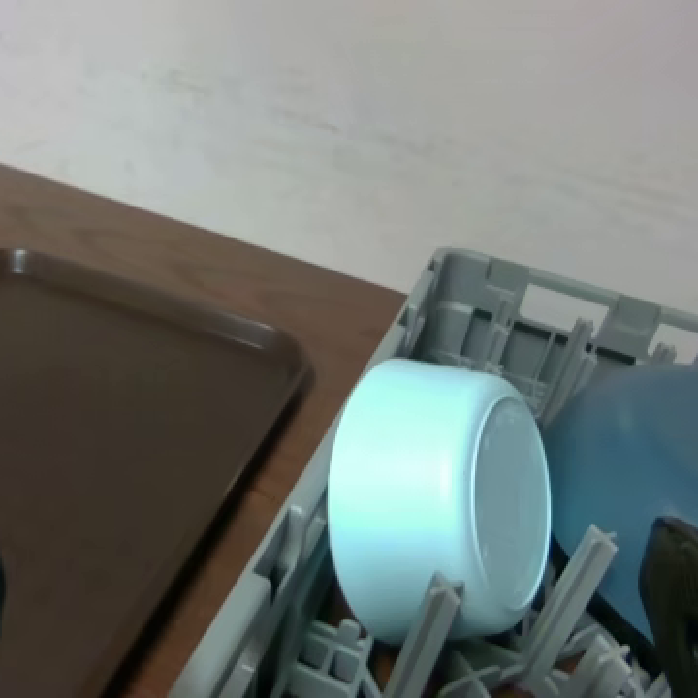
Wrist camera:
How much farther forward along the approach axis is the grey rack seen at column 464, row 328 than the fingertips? I'd say 38.4 centimetres.
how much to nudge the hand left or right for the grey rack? It comes to 10.9 centimetres to the right.
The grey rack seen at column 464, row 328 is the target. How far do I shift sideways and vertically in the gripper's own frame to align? Move the gripper 10.9 centimetres to the right and 12.2 centimetres down.
